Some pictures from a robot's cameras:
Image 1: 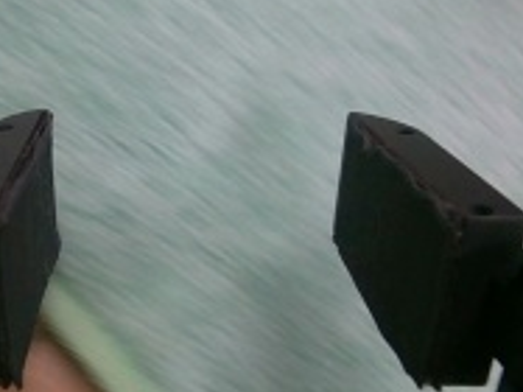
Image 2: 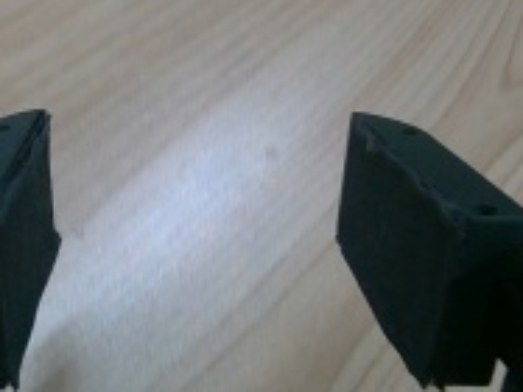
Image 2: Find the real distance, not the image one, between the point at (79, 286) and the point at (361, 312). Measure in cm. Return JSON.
{"result_cm": 6.5}
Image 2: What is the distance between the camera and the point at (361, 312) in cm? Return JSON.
{"result_cm": 14.7}
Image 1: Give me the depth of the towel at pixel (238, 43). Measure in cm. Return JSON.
{"result_cm": 15.1}
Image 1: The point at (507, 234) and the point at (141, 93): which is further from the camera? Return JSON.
{"result": "point at (141, 93)"}
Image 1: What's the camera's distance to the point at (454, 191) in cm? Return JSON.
{"result_cm": 8.3}
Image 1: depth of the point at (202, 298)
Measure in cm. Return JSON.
{"result_cm": 12.0}
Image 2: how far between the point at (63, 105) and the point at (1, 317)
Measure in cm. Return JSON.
{"result_cm": 9.5}
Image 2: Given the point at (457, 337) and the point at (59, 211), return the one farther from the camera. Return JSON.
{"result": "point at (59, 211)"}
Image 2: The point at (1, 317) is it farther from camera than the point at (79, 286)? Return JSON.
{"result": false}
